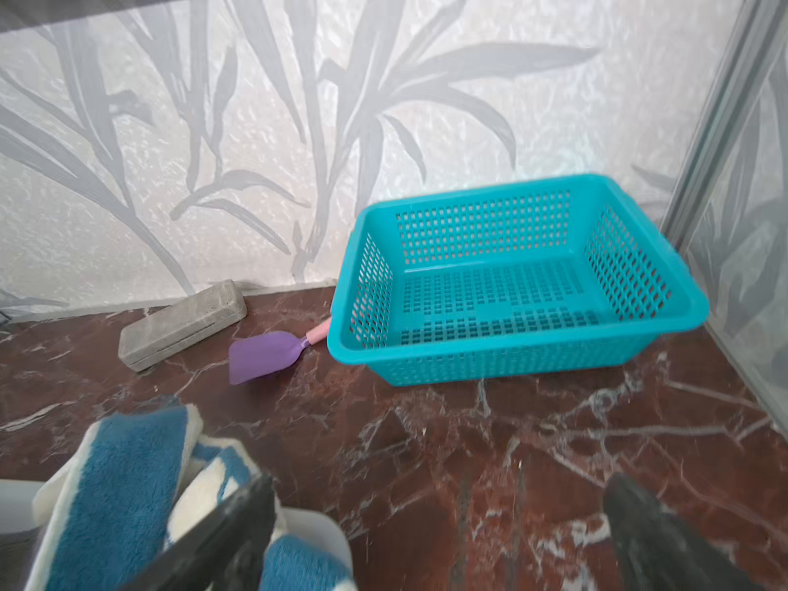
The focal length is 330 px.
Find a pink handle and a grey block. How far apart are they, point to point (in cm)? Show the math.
Pink handle: pixel (318, 333), depth ~ 45.5 cm
Grey block: pixel (210, 311), depth ~ 48.8 cm
Offset in the image plane ~ 17.3 cm
Depth offset = 48.8 - 45.5 = 3.3 cm
Total distance = sqrt(offset in the image plane**2 + depth offset**2) = sqrt(17.3**2 + 3.3**2) = 17.6 cm
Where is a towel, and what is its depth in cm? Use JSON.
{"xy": [147, 476], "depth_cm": 20.7}
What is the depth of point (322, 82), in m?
0.39
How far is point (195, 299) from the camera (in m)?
0.51
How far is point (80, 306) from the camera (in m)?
0.62
